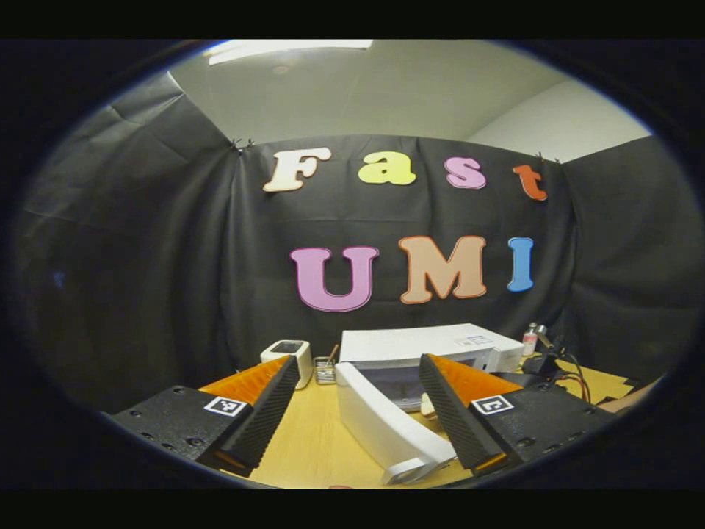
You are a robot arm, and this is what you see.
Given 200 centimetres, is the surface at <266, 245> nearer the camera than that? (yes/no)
Yes
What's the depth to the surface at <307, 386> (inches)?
25 inches
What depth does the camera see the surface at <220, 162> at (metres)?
0.83 metres
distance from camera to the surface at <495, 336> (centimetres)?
47 centimetres
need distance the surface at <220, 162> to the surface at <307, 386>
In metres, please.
1.07 metres
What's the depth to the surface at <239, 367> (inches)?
33 inches
